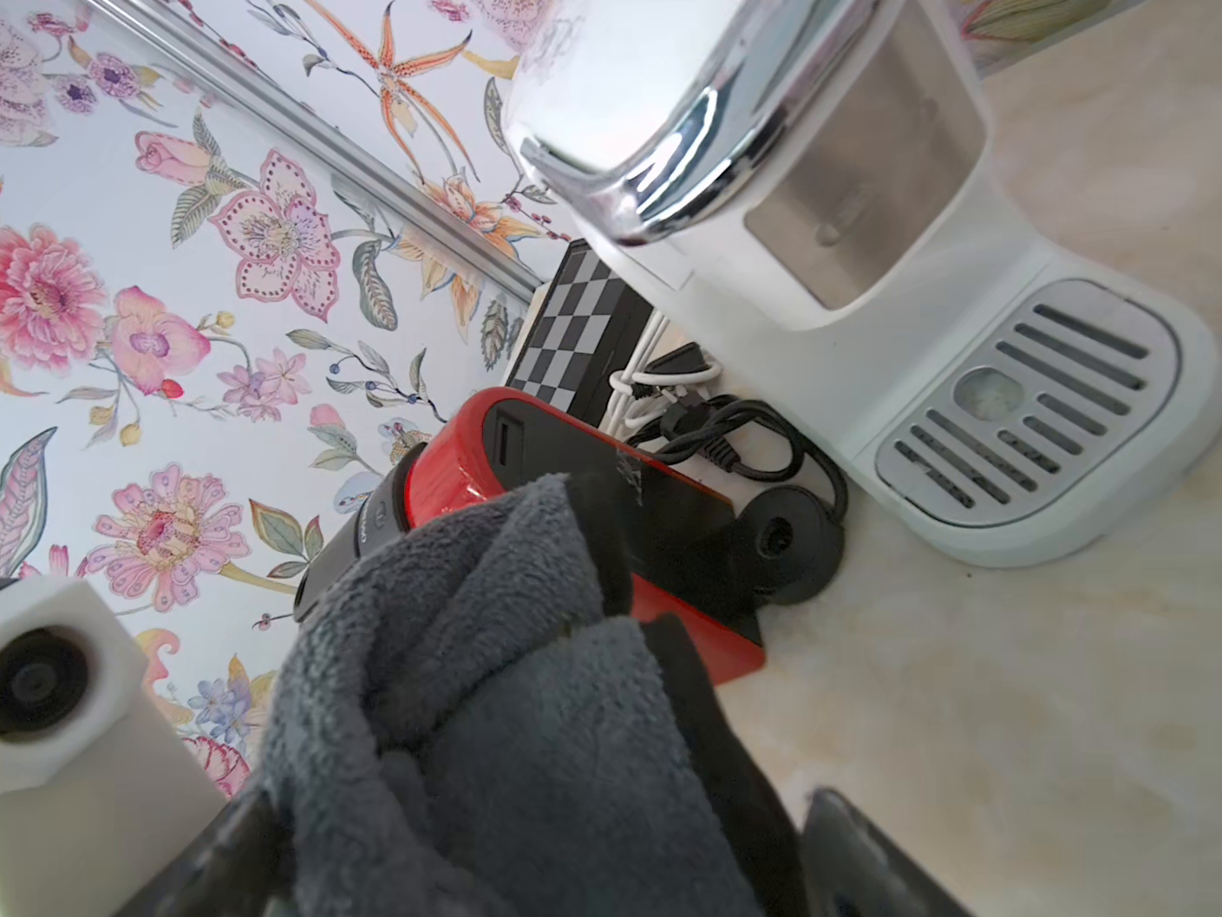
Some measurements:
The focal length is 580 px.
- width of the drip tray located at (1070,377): 7 cm.
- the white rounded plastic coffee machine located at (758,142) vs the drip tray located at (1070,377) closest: The white rounded plastic coffee machine.
